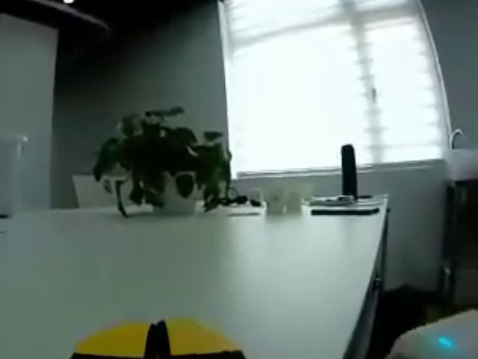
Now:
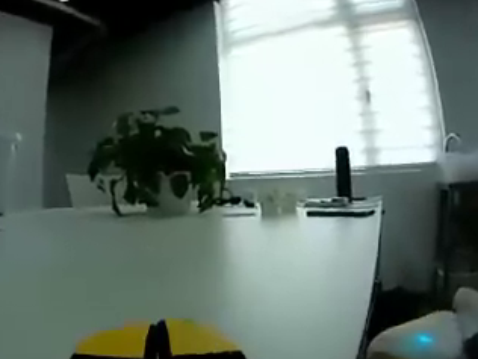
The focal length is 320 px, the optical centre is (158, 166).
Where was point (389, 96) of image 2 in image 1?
[394, 93]
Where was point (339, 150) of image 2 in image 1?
[345, 148]
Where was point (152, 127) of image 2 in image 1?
[156, 128]
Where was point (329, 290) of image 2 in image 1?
[328, 288]
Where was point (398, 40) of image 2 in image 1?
[402, 36]
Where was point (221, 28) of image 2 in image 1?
[226, 27]
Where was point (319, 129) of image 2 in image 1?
[326, 127]
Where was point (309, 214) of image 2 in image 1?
[313, 212]
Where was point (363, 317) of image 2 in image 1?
[356, 316]
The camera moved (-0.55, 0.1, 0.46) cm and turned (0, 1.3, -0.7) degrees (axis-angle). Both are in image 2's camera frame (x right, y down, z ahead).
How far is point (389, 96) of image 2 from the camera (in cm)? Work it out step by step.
Same point in image 1: (394, 93)
Lens distortion: too large to triangulate
Depth: about 175.3 cm
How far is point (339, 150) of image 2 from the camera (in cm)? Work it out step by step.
Same point in image 1: (345, 148)
Lens distortion: too large to triangulate
Depth: about 112.5 cm
